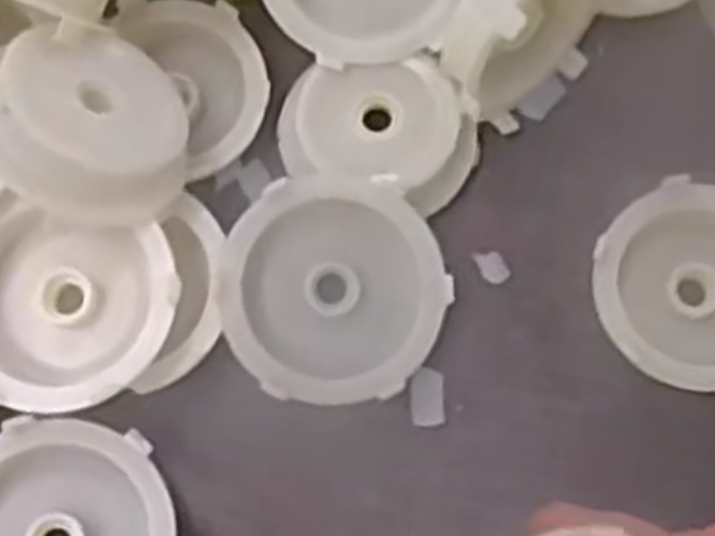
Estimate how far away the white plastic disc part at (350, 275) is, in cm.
29.5
